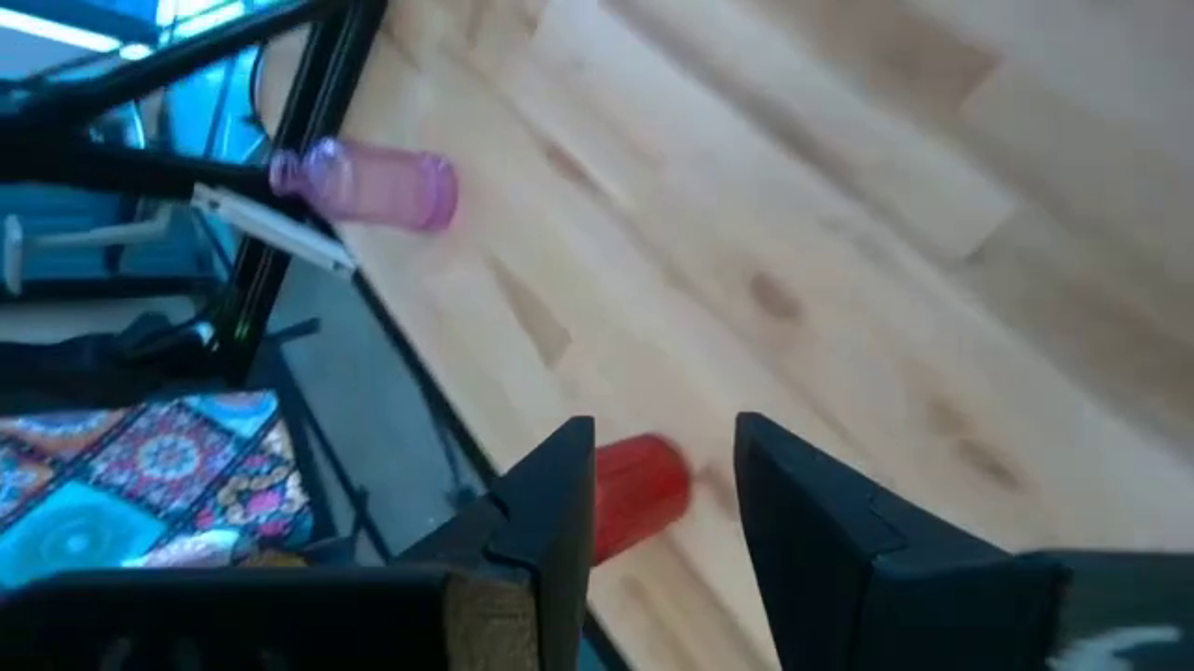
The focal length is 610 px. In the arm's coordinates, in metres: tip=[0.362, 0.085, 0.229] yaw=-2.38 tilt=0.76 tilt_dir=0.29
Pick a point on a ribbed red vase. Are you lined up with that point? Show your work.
Ribbed red vase: at (644, 485)
Spot straight below the gripper: (946, 360)
Error right in the picture ≈ -0.141 m
Error up in the picture ≈ -0.076 m
Picture right, in the arm's axes = (cos(yaw), sin(yaw)) = (cos(-2.38), sin(-2.38)) = (-0.724, -0.690)
Picture up, in the arm's axes = (-sin(yaw), cos(yaw)) = (0.690, -0.724)
Move = error right * picture right + error up * picture up = -0.141 * (-0.724, -0.690) + (-0.076) * (0.690, -0.724) = (0.050, 0.152) m
New position = tip + move = (0.362, 0.085) + (0.050, 0.152) = (0.412, 0.237) m
Distance to move = sqrt(0.050^2 + 0.152^2) = 0.160 m
Lined up (within 0.02 m)? 0.160 >= 0.02, so no
